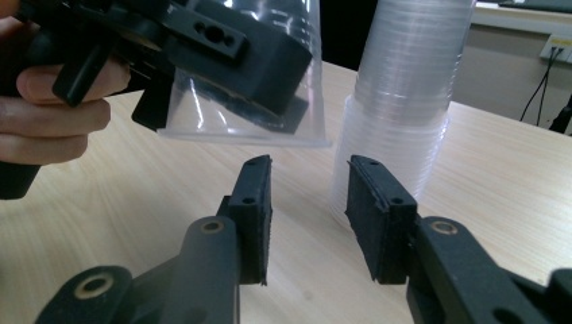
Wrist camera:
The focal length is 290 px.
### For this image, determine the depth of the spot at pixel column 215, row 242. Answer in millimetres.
That's 64 mm.

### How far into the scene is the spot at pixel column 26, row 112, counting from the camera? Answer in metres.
Roughly 0.125 m.

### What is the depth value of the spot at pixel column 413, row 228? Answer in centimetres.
Its depth is about 7.4 cm.

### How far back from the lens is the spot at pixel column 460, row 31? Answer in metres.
About 0.160 m.

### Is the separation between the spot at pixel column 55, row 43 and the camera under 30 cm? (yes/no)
Yes.

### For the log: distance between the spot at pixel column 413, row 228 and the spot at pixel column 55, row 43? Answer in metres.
roughly 0.161 m

